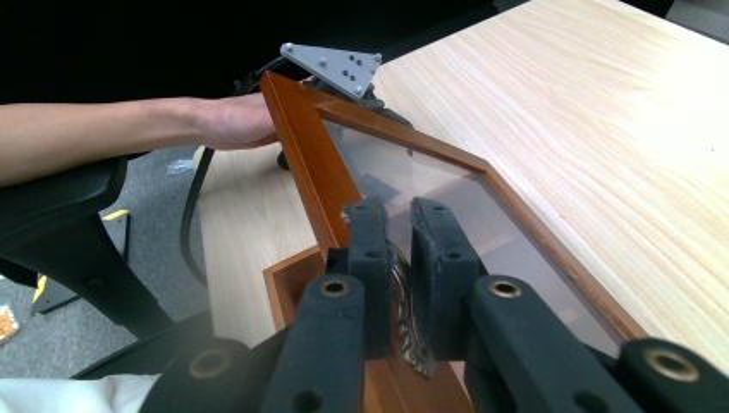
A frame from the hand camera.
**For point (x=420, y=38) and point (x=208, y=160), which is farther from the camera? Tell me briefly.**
Ranking point (x=420, y=38) and point (x=208, y=160) by depth, the farther comes out as point (x=420, y=38).

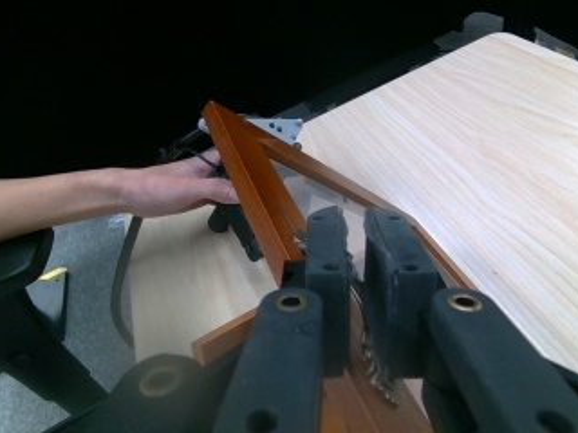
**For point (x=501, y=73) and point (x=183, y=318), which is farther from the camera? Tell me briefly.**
Ranking point (x=501, y=73) and point (x=183, y=318) by depth, the farther comes out as point (x=501, y=73).

